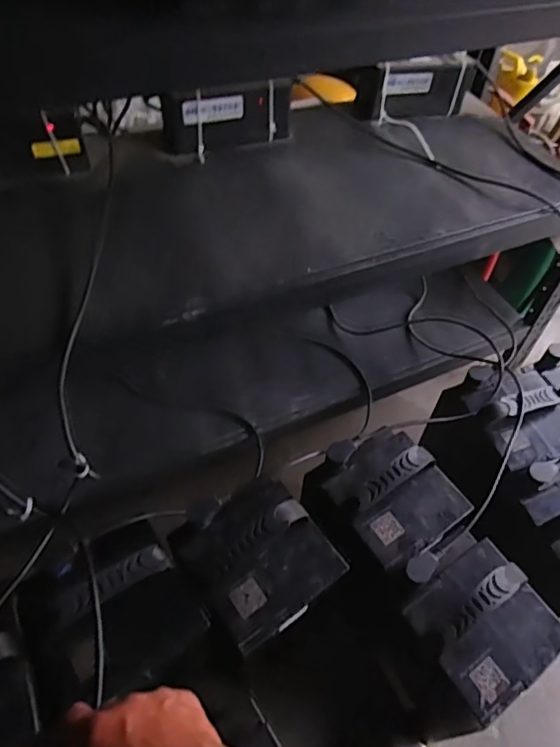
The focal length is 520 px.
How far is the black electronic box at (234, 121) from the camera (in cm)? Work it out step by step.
Edges: (162, 127), (289, 109)
True span ≈ 18.5 cm
Span in pixels = √((289 − 162)² + (127 − 109)²) = 128 px
Depth = focal length × true span ÷ span in pixels = 520 × 18.5 ÷ 128 = 75.2 cm
